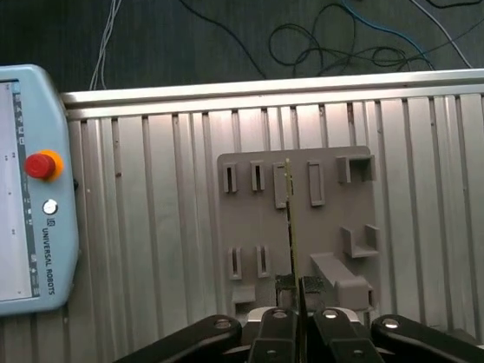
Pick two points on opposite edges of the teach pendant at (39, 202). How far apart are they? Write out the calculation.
True size ~ 29.2 cm
Opposite edges: (39, 67), (39, 311)
Size in pixels = 311 - 67 = 244 px
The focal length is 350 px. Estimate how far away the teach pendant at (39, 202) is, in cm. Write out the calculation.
Distance from the camera = focal length * true size / size in pixels = 350 * 29.2 / 244 = 41.9 cm
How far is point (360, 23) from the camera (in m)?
1.351
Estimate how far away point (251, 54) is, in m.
1.313
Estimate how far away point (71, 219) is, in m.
0.409
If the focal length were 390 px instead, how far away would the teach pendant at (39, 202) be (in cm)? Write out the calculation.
Distance from the camera = focal length * true size / size in pixels = 390 * 29.2 / 244 = 46.7 cm
